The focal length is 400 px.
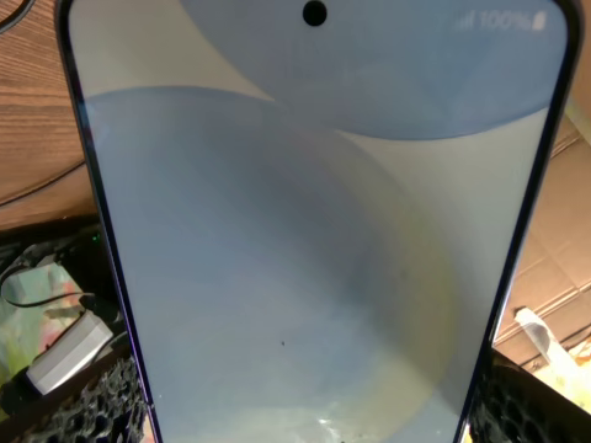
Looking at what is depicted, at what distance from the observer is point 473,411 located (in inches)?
3.45

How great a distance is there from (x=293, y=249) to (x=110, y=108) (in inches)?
1.57

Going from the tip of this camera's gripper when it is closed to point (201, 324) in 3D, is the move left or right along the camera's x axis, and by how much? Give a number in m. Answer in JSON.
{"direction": "left", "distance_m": 0.024}

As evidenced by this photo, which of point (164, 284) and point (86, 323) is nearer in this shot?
point (164, 284)

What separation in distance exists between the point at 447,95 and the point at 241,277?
0.050 m

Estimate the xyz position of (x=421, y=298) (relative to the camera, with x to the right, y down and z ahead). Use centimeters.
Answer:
(2.5, 1.5, 7.9)

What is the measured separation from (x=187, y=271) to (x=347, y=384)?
44 mm

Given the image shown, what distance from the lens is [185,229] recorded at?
0.252ft

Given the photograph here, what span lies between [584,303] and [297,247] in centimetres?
109.7

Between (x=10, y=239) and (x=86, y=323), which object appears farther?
(x=86, y=323)

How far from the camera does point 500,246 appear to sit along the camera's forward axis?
0.237ft

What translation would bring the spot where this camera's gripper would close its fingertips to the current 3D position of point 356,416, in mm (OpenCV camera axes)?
(11, 12, -2)

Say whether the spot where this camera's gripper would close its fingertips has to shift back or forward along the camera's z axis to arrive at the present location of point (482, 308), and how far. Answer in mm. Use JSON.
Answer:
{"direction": "back", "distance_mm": 17}

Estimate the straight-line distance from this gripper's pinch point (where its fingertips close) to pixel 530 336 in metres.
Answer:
1.062

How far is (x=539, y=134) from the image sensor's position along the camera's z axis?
0.063 m

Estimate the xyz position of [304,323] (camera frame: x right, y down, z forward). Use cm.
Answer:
(0.2, 2.1, 8.4)

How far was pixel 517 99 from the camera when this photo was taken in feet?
0.201

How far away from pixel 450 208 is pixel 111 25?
63mm

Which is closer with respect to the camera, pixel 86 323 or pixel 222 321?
pixel 222 321

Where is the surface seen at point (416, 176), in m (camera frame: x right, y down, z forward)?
(0.021, -0.008, 0.069)

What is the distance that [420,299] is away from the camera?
7.9 centimetres

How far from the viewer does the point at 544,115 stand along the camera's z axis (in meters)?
0.062

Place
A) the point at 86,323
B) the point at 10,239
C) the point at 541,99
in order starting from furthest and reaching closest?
1. the point at 86,323
2. the point at 10,239
3. the point at 541,99

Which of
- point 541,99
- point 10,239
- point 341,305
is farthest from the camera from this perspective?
point 10,239

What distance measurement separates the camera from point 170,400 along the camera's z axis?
94 mm

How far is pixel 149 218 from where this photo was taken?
0.076 m

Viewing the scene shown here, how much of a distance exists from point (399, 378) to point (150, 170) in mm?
68
